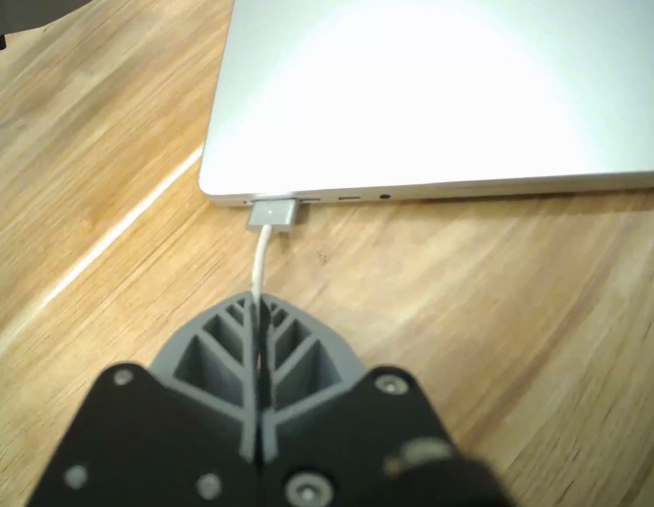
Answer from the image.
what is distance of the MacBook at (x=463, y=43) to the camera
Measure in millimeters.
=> The depth is 151 mm.
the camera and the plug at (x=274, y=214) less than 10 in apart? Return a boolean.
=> true
